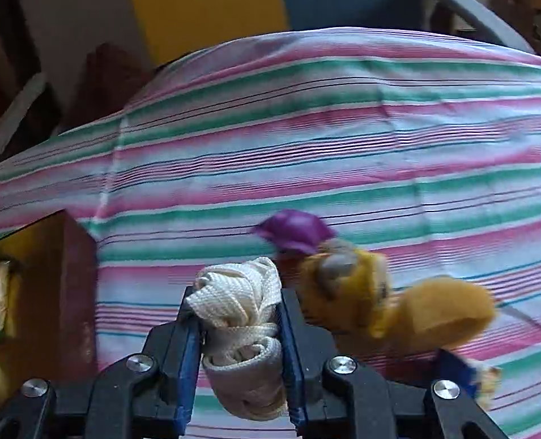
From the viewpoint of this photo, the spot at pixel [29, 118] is 845 mm away.
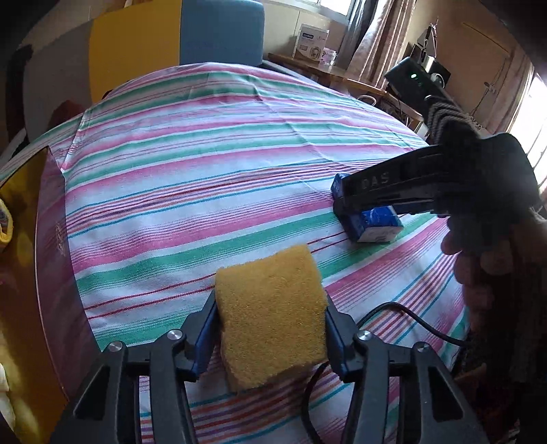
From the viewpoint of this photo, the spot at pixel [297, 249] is 123 mm away.
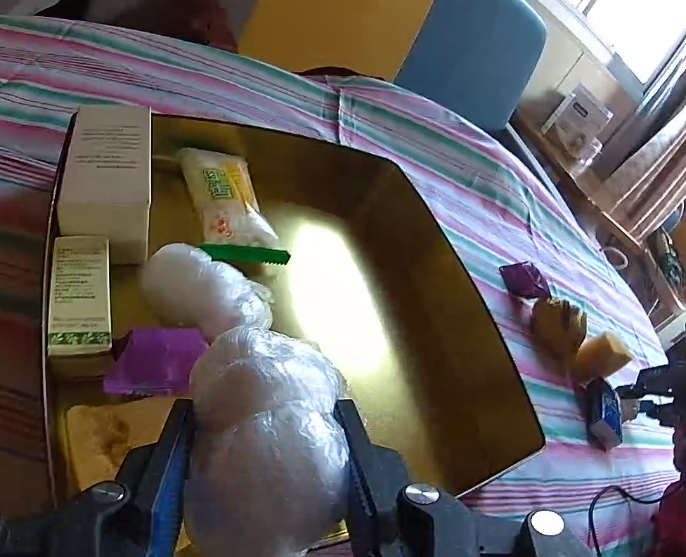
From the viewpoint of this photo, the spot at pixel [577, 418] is 408 mm away.
